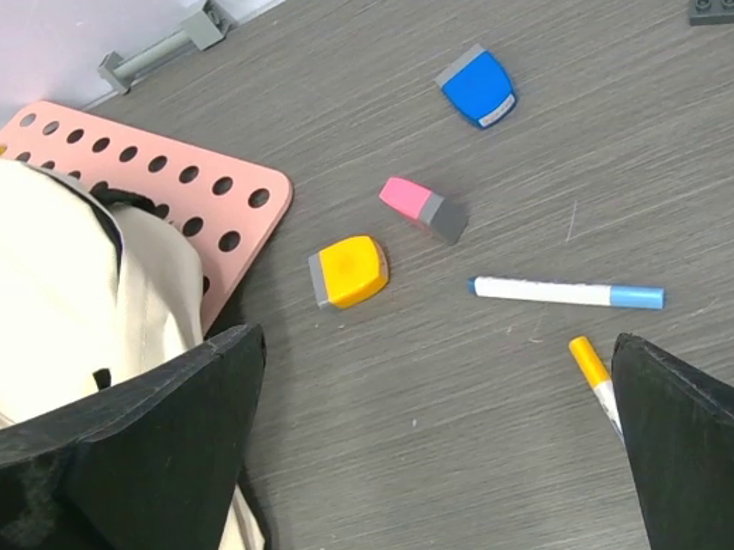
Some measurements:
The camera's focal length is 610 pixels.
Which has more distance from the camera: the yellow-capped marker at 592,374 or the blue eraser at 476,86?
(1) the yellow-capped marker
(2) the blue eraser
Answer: (2)
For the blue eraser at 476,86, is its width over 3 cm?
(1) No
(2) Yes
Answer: (2)
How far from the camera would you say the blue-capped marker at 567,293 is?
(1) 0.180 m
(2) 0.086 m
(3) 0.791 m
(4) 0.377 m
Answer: (4)
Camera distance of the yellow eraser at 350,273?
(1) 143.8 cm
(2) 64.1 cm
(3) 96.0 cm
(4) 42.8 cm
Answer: (4)
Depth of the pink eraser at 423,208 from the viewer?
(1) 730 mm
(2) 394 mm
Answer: (2)
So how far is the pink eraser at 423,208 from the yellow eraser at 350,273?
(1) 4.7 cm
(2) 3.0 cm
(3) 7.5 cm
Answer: (3)
